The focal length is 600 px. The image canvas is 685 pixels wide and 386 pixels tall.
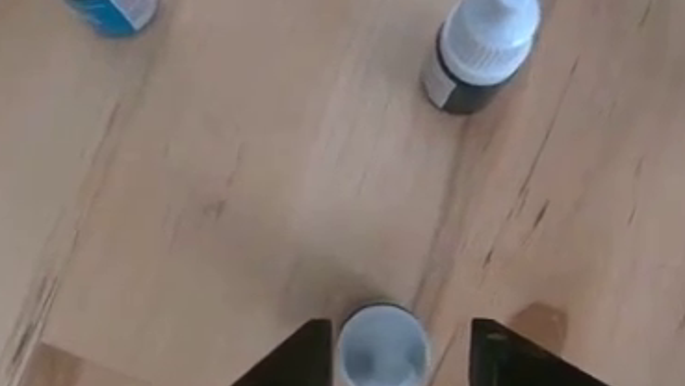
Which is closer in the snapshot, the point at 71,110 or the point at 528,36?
the point at 528,36

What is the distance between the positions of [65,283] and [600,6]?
0.486 ft

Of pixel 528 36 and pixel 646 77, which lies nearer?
pixel 528 36

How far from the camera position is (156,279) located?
5.70 inches

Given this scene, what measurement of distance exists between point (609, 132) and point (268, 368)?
0.357ft

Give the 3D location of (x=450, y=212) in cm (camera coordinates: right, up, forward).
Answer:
(2.6, -0.5, 14.7)

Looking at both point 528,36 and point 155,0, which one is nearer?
point 528,36

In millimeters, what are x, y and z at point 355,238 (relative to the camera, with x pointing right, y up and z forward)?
(3, -11, 146)

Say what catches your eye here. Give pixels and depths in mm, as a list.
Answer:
- tiny food coloring bottle (383, 355): 101 mm

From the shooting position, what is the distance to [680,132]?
14.9 cm

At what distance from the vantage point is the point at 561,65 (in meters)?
0.151

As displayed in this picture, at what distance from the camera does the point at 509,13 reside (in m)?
0.106

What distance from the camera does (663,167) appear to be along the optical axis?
14.8 cm

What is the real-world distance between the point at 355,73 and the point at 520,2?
5.4cm

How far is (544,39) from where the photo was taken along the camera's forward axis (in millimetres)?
152

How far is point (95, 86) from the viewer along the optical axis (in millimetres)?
151

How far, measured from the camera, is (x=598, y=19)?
0.153 metres

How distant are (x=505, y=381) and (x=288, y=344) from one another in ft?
0.107
